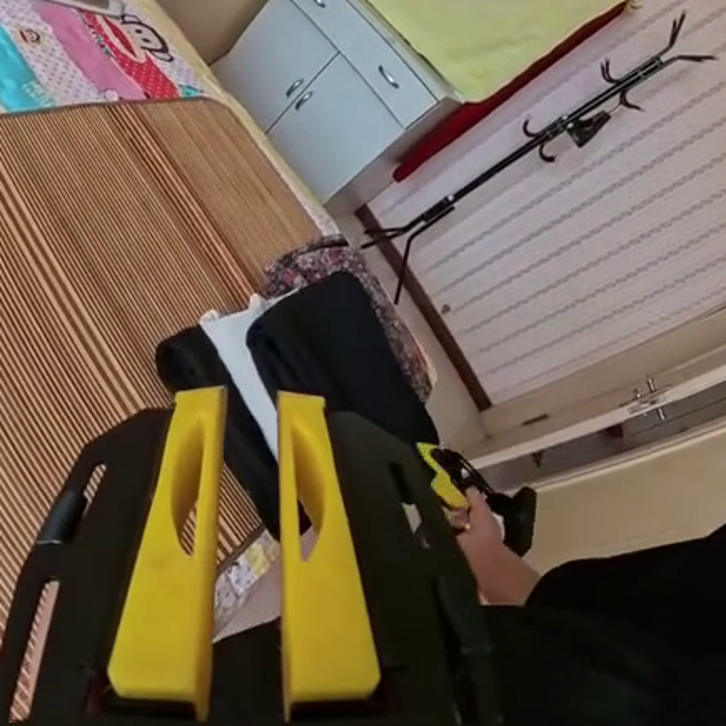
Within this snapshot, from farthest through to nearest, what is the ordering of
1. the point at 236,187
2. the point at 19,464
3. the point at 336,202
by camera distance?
the point at 336,202 > the point at 236,187 > the point at 19,464

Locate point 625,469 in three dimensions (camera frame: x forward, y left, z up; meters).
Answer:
(1.719, -1.054, -0.390)

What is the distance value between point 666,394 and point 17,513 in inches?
82.18

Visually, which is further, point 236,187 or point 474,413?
point 474,413

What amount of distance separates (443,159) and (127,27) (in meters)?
1.784

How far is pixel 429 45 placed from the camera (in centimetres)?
204.4

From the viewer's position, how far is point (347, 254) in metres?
1.131

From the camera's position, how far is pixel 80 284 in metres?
0.637

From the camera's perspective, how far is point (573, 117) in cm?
204.8

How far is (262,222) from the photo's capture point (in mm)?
1030

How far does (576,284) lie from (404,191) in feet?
3.654

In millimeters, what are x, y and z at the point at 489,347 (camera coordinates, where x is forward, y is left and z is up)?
(3024, -820, 102)

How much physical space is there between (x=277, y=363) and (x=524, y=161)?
2.236 metres

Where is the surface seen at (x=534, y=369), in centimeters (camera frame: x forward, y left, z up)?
(294.9, -109.9, -2.9)

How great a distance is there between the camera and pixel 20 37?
2.466ft

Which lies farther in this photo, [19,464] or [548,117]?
[548,117]

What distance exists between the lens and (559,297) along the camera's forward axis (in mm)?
2708

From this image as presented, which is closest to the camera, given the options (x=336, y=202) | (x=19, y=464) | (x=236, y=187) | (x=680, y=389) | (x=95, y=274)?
(x=19, y=464)

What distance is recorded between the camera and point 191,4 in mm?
1762

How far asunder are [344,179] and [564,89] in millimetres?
1233

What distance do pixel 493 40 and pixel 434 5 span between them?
0.330 m

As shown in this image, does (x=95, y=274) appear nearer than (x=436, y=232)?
Yes

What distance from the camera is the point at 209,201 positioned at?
936mm
